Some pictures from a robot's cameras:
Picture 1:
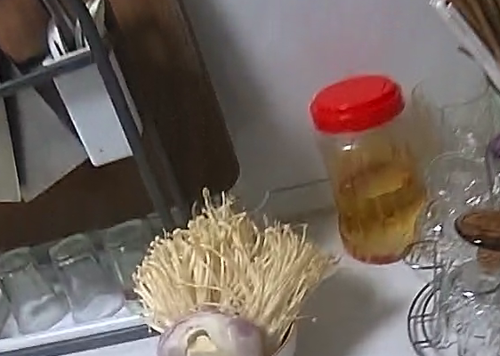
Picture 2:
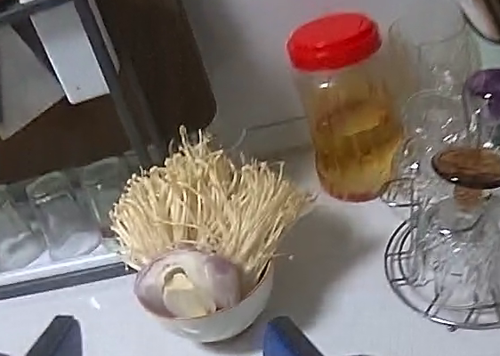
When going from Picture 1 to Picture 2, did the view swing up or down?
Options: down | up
down
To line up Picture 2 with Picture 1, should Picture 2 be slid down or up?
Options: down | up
down
